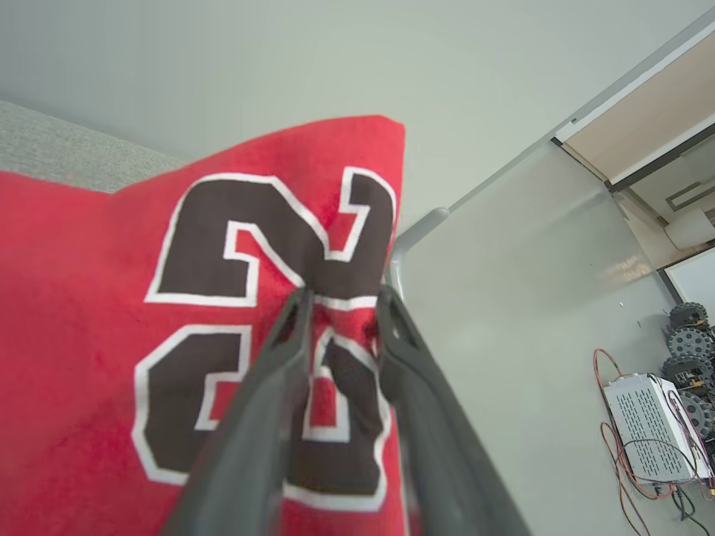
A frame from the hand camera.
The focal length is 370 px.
Find the depth of point x=405, y=47. Answer in centimeters. A rough figure will do.
About 46 centimetres from the camera.
Distance of point x=488, y=28 from the lens? Answer in centimeters. A rough figure will do.
Maybe 46 centimetres.
depth of point x=246, y=81
Answer in centimeters. A rough figure will do.
It's roughly 46 centimetres from the lens.
